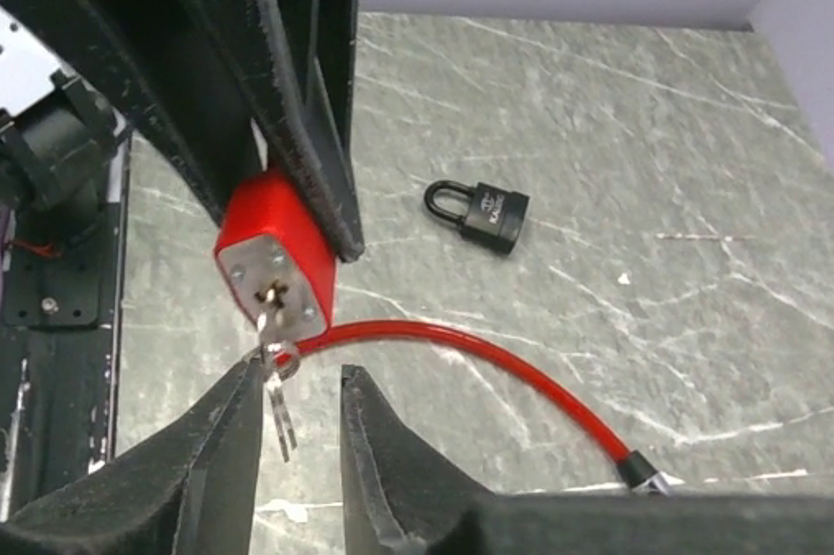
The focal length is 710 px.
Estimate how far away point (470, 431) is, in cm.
55.0
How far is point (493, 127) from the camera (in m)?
0.699
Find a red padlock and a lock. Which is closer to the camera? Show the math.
Red padlock: pixel (274, 255), depth: about 15.8 cm
Lock: pixel (488, 225), depth: about 61.5 cm
Compare the depths: 15.8 < 61.5
Answer: red padlock
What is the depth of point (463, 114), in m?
0.702
